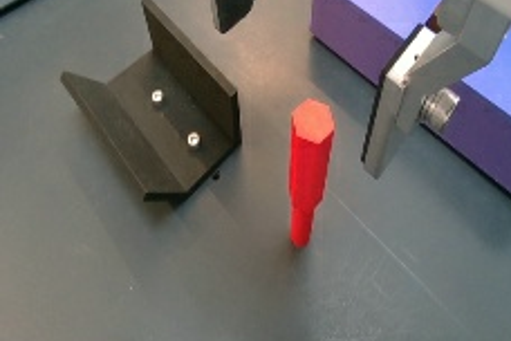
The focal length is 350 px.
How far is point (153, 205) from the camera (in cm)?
26.8
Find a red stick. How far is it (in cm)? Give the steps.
Pixel: (312, 122)
Opposite edges: (289, 172), (325, 173)
Span in pixels = √((325 - 289)² + (173 - 172)²) = 36 px
Real span ≈ 2.0 cm
Distance = focal length × real span / span in pixels = 350 × 2.0 / 36 = 19.4 cm
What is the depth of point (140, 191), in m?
0.23
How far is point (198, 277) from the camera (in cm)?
24.4
